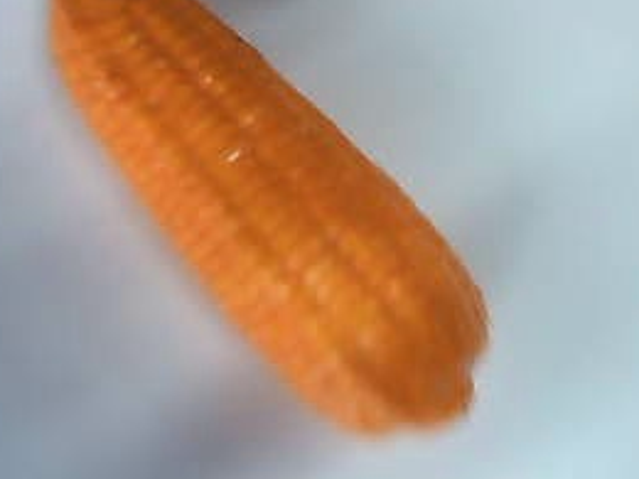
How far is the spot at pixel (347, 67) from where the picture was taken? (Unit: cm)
About 29.1 centimetres.

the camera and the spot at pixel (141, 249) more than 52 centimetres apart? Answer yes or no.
No

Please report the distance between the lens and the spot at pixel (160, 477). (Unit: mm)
269 millimetres.

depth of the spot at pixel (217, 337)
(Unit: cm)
Estimated at 27.6 centimetres.

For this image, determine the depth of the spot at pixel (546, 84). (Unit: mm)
296 millimetres.

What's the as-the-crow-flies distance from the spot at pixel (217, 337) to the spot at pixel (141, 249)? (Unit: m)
0.029 metres or so.

